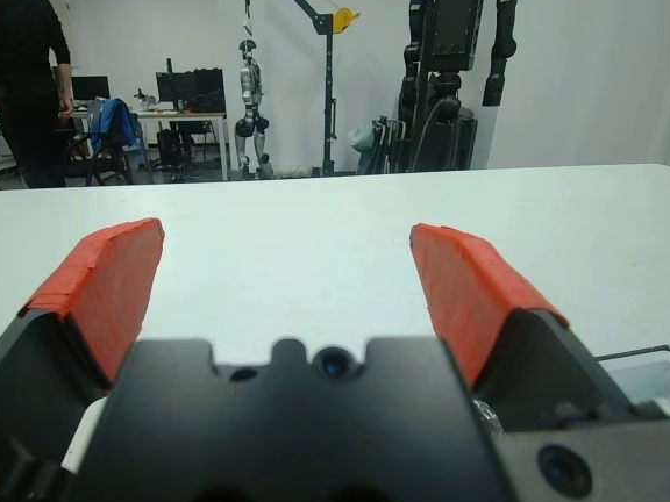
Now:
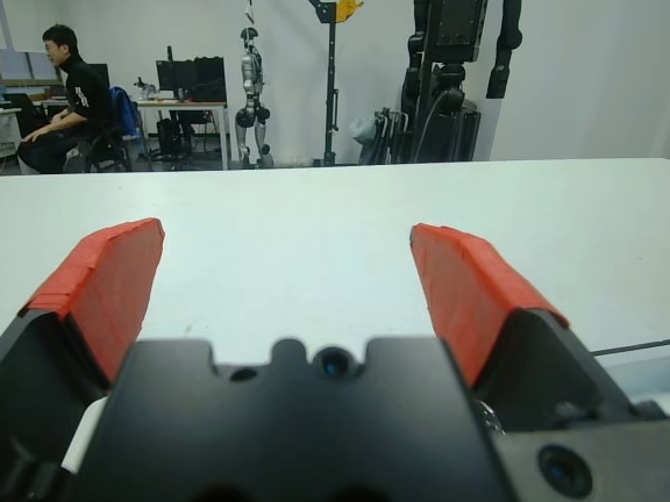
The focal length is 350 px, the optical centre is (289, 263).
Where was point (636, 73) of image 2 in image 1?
[631, 79]
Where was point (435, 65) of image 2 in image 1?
[431, 74]
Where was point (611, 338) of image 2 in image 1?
[607, 345]
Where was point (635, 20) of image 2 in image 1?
[629, 26]
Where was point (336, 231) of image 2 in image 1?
[336, 240]
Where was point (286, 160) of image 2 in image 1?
[285, 169]
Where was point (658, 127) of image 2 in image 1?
[654, 131]
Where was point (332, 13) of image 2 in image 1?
[328, 24]
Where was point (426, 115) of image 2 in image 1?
[423, 123]
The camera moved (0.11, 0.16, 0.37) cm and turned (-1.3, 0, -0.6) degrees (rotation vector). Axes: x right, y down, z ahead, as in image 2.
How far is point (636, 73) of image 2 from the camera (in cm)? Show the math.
In image 1: (631, 79)
Lens distortion: too large to triangulate
Depth by eye: about 212.6 cm
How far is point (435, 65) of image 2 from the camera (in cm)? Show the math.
In image 1: (431, 74)
Lens distortion: small
Without the rotation = (431, 74) rotated by (1.3, 0, 0.6) degrees = (435, 65)
Disparity in x = 435 - 435 = 0 px, too small to triangulate
Depth by eye: about 135.8 cm
